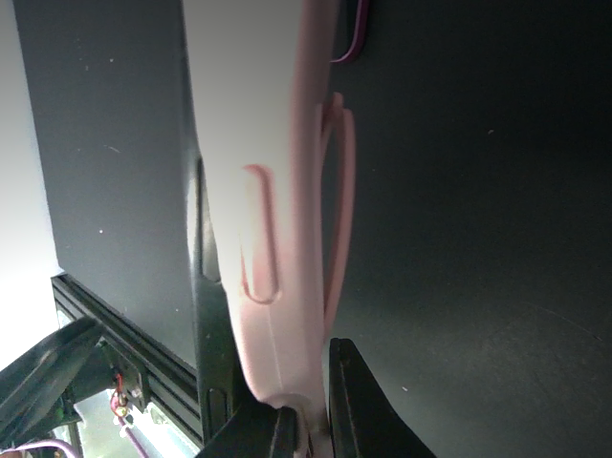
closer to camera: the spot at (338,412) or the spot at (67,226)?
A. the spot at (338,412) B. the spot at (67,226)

A. the spot at (338,412)

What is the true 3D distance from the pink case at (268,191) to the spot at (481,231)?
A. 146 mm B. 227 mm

A. 146 mm

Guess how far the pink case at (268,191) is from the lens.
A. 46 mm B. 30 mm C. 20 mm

A. 46 mm

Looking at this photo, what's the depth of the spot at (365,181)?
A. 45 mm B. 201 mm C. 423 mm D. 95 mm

B. 201 mm

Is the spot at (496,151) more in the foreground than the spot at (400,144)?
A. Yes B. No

A. Yes

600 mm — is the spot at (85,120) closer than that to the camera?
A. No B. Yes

B. Yes

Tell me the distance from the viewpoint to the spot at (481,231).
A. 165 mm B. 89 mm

A. 165 mm

